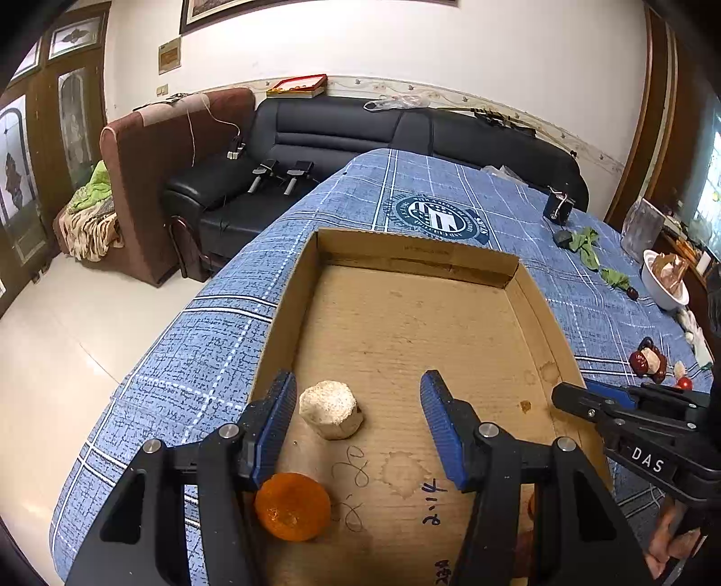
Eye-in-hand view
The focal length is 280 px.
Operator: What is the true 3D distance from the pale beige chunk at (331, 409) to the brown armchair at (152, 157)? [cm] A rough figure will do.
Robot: Approx. 137 cm
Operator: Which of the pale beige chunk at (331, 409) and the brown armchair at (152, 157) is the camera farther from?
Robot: The brown armchair
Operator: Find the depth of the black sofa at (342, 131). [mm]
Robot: Approx. 1164 mm
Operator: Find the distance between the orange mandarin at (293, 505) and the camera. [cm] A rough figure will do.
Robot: Approx. 9 cm
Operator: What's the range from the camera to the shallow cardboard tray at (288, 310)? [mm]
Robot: Approx. 179 mm
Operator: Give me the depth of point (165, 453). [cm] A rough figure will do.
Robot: Approx. 6 cm
